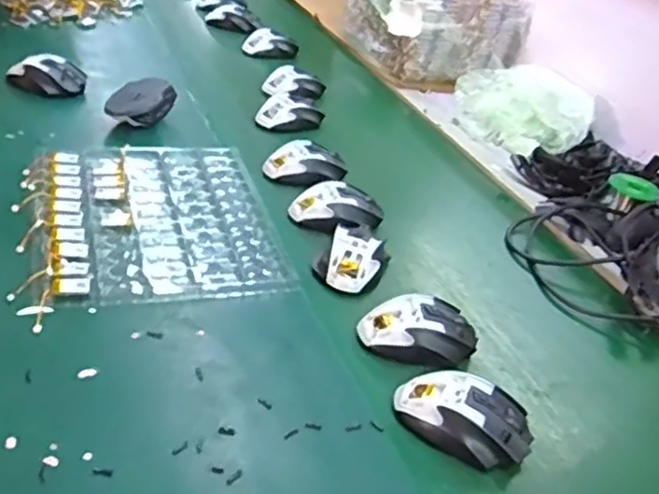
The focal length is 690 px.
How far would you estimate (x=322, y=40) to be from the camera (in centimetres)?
160.4

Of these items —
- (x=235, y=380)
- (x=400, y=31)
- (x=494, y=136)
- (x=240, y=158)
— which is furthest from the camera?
(x=400, y=31)

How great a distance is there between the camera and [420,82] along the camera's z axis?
133.2 cm

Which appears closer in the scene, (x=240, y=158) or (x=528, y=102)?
(x=240, y=158)

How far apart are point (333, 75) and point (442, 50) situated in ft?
1.063

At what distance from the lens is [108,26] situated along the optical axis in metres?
1.329

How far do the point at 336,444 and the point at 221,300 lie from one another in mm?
199

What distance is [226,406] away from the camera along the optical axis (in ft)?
1.843

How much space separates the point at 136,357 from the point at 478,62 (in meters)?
1.000

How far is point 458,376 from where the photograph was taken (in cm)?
60.4

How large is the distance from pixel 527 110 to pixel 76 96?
29.46 inches

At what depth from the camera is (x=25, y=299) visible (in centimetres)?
62.3

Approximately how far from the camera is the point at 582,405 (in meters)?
0.678

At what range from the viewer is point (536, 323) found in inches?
30.52

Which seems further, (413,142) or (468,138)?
(413,142)

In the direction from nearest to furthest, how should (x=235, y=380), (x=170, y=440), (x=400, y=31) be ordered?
(x=170, y=440) < (x=235, y=380) < (x=400, y=31)

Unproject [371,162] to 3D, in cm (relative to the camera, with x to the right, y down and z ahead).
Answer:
(8.8, -17.8, 145.3)

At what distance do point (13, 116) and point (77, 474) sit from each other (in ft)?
2.030

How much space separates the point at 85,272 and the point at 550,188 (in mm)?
673

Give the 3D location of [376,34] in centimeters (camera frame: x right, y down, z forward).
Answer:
(9.5, -43.1, 138.8)

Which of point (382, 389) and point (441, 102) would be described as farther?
point (441, 102)

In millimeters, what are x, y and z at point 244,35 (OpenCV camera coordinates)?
(-174, -432, 1395)

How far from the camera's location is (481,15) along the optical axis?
1.313 metres
